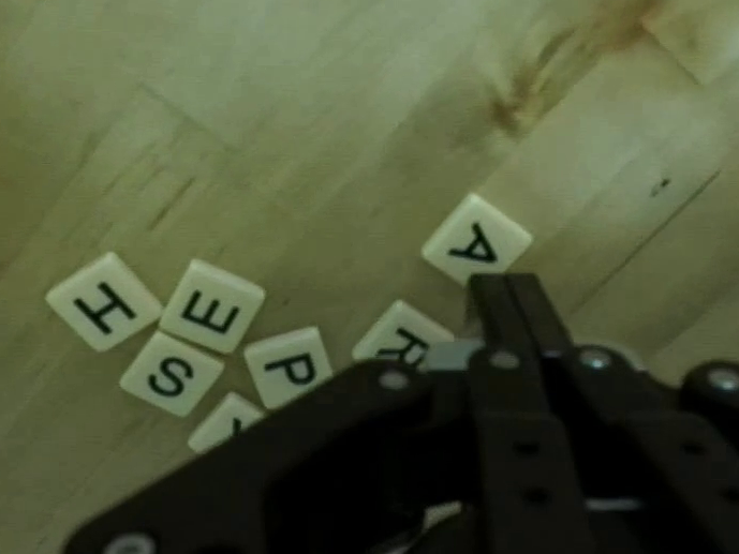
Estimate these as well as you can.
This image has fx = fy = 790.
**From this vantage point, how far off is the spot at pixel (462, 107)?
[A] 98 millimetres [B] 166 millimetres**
[B] 166 millimetres

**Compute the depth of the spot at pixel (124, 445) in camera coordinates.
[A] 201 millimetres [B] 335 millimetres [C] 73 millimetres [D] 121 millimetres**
[A] 201 millimetres

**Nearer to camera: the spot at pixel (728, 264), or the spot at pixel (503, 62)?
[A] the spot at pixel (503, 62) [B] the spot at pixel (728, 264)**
[A] the spot at pixel (503, 62)

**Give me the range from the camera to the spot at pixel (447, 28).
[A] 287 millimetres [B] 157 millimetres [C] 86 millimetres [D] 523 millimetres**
[B] 157 millimetres

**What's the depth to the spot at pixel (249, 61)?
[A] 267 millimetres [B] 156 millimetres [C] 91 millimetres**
[B] 156 millimetres

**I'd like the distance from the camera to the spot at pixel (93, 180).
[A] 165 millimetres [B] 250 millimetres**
[A] 165 millimetres

